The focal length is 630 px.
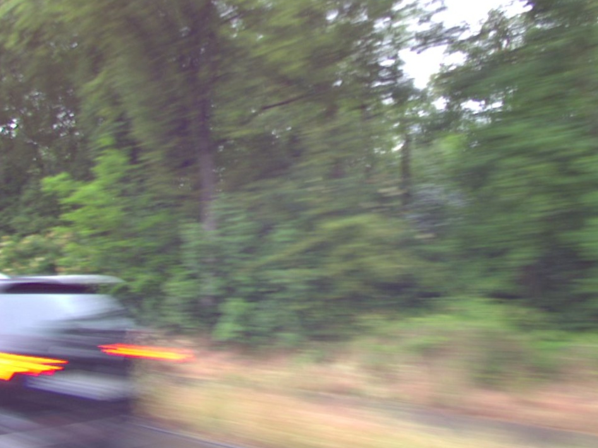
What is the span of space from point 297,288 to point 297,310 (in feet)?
3.48

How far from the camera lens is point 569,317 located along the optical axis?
13653 millimetres

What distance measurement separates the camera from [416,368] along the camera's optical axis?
975 cm

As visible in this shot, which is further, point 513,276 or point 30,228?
point 30,228

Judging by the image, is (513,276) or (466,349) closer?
(466,349)

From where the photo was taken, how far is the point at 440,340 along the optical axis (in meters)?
10.5

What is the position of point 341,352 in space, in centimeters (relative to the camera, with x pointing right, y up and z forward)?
(90, -267, 1331)

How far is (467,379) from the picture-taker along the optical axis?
9.39 m

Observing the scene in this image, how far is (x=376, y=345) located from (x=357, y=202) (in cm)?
343

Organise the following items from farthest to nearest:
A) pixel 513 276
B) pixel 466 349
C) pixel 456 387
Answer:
pixel 513 276, pixel 466 349, pixel 456 387

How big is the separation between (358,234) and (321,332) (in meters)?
2.27

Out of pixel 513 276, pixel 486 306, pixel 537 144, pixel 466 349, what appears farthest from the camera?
pixel 513 276

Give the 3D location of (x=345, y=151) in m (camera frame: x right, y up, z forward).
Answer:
(1.04, 1.58, 14.58)

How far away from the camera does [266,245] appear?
627 inches

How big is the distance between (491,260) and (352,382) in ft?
19.3

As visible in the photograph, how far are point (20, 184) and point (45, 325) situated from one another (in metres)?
27.7

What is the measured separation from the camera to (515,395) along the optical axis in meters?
9.92

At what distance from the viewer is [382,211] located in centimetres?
1587

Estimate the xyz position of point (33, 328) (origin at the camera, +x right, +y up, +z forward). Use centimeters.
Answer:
(-158, -60, 365)

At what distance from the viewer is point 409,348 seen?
10273mm

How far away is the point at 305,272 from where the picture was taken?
13783 mm

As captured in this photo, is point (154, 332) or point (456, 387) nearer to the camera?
point (154, 332)

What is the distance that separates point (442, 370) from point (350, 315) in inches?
155
